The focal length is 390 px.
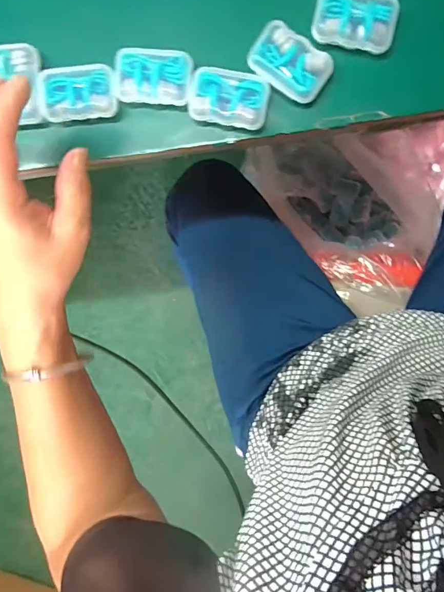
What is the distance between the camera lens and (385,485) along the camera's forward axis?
237 millimetres

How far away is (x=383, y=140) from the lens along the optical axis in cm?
78.2

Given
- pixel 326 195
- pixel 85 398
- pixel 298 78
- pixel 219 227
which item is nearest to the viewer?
pixel 298 78

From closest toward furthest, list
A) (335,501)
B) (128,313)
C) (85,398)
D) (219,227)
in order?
(335,501) < (85,398) < (219,227) < (128,313)

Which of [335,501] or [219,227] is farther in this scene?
[219,227]

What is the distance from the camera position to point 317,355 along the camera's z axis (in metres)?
0.397

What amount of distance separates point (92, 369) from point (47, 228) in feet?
2.964

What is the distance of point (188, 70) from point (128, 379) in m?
0.953

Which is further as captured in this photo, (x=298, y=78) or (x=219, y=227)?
(x=219, y=227)

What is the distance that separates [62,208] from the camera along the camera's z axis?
0.245m

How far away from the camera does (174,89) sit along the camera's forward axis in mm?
280

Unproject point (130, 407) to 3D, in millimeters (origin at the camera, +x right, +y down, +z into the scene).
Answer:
(-256, 313, 1117)

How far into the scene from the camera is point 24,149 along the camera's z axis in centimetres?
31.8

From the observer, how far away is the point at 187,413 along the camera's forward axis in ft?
3.603

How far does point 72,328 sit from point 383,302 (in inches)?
31.45

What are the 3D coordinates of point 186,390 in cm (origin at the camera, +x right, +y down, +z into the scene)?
(-9.7, 26.6, 110.7)

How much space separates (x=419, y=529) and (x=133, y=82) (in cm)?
33.4

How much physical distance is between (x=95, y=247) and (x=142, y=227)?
0.444 ft

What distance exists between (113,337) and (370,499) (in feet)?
3.008

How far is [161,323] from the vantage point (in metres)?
1.104

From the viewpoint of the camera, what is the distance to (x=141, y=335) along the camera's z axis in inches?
42.94

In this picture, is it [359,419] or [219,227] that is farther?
[219,227]

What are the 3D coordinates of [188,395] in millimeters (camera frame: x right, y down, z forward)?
(-93, 279, 1106)
